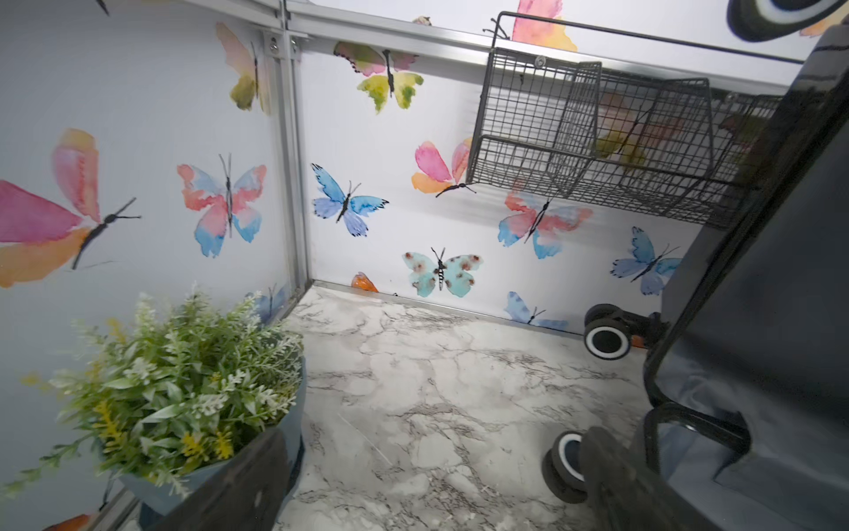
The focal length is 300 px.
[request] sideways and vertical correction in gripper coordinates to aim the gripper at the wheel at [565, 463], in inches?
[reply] 5.6 to the right and 8.6 down
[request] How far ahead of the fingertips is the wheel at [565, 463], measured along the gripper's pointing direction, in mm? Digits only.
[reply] 127
